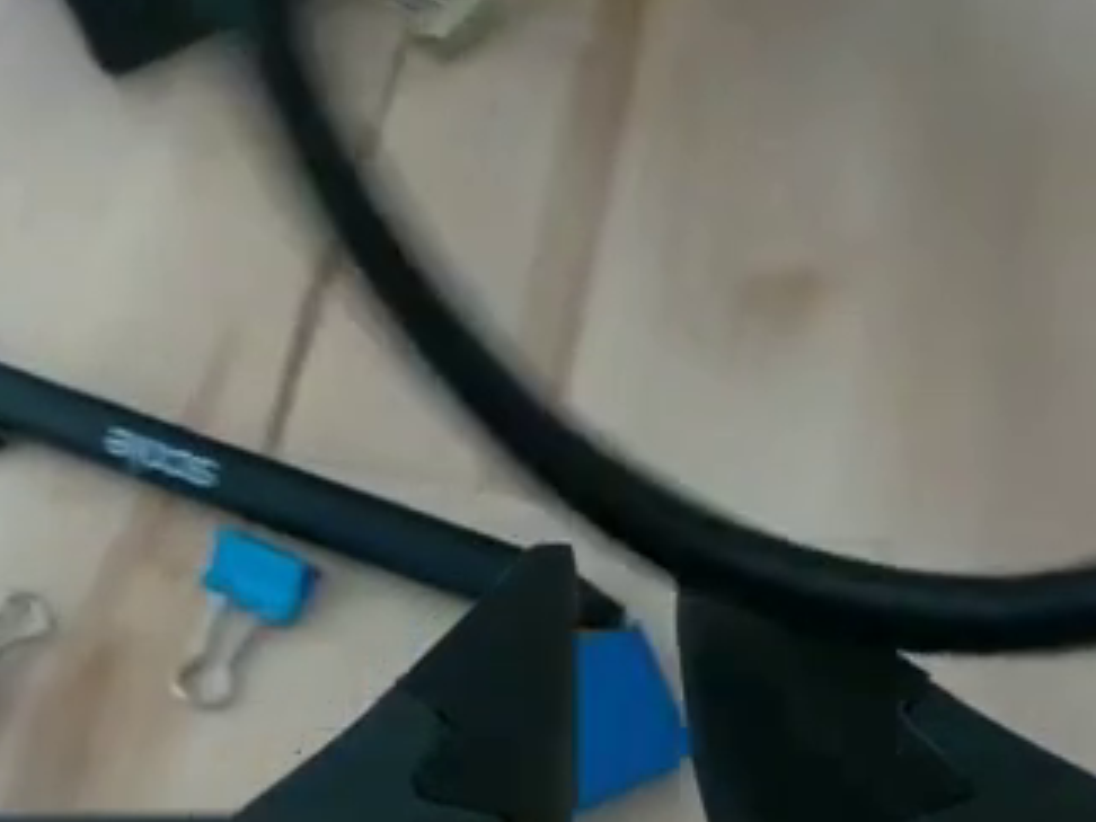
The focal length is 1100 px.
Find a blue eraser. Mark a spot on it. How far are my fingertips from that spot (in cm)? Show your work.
Where the fingertips would meet: pixel (628, 591), depth ≈ 11.0 cm
Blue eraser: pixel (634, 742), depth ≈ 14.4 cm
Forward = object depth − fingertip depth = 14.4 − 11.0 = 3.4 cm
Right of the fingertips ≈ 0.4 cm
Down from the fingertips ≈ 2.6 cm
Straight-line distance = √(forward² + right² + down²) = √(3.4² + 0.4² + 2.6²) = 4.3 cm
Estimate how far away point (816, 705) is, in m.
0.071
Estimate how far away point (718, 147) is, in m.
0.193
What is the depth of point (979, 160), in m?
0.188
